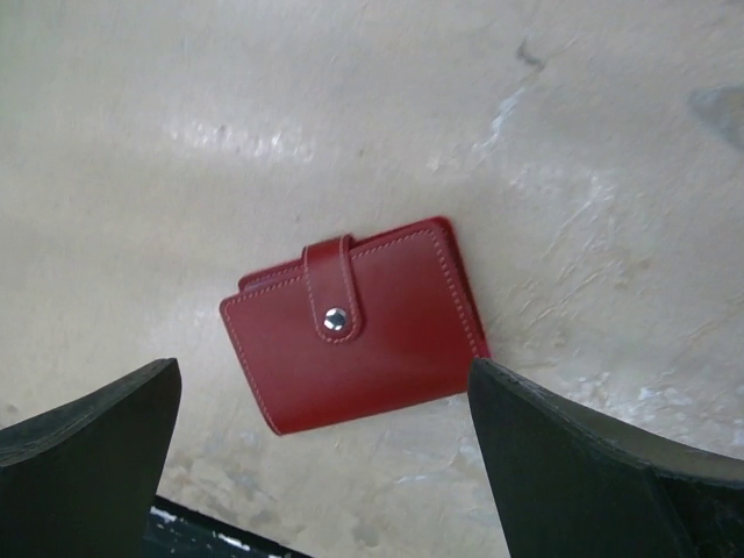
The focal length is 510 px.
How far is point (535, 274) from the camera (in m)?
0.211
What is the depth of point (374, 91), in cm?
21.7
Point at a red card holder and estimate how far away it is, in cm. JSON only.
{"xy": [353, 328], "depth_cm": 21.2}
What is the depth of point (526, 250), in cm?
21.1
